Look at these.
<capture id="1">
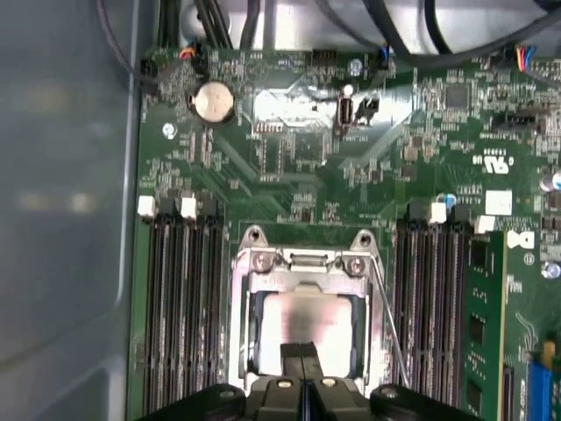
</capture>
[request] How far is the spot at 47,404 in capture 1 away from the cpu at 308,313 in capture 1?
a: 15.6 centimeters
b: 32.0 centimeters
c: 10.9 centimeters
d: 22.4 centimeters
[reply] c
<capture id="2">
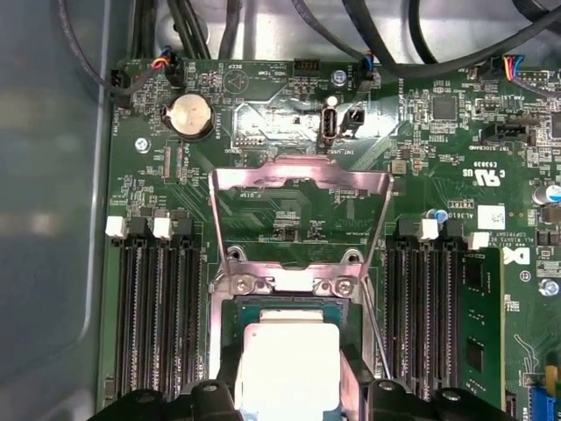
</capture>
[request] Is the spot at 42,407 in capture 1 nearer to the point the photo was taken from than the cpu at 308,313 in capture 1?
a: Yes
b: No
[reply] a
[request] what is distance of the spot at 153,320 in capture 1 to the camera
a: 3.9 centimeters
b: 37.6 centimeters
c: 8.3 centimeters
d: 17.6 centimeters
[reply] d
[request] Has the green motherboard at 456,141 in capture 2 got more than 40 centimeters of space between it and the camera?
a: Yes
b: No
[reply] b
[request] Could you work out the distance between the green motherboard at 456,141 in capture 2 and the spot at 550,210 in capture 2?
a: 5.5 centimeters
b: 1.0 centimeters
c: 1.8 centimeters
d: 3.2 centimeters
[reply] a
